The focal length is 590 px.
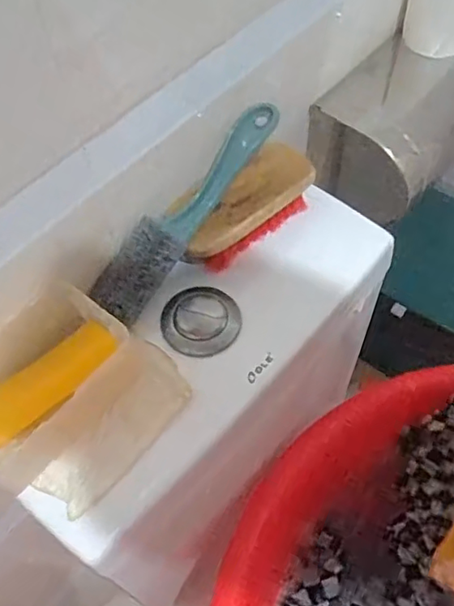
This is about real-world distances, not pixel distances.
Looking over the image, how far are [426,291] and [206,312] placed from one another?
347mm

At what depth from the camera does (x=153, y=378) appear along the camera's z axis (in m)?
0.414

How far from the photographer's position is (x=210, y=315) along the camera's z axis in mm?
437

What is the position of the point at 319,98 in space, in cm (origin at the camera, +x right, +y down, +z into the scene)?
(8.6, -18.9, 55.5)

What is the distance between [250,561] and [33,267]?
12.39 inches

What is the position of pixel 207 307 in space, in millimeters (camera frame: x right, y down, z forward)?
(-15, 4, 443)

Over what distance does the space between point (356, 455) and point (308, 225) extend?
9.24 inches

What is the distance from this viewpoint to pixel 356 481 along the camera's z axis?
1.902 feet

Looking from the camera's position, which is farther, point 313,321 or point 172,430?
point 313,321

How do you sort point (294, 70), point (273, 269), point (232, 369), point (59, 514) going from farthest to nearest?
point (294, 70) > point (273, 269) > point (232, 369) > point (59, 514)

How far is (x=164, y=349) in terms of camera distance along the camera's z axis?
0.435 meters

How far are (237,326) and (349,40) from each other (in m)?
0.326

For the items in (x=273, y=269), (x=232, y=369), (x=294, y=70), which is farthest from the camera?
(x=294, y=70)

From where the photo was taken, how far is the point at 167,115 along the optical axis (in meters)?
0.433

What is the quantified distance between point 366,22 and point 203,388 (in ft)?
1.328

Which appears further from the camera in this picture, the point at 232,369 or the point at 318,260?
the point at 318,260

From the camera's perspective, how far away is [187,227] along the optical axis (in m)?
0.456

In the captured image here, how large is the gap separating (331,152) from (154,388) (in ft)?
0.996

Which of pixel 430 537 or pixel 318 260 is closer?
pixel 318 260

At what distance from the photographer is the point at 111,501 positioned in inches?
15.40

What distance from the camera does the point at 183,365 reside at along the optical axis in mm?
426

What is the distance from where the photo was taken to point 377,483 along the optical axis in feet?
1.922

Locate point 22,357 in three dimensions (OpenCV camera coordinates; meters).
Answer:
(-0.145, 0.039, 0.423)
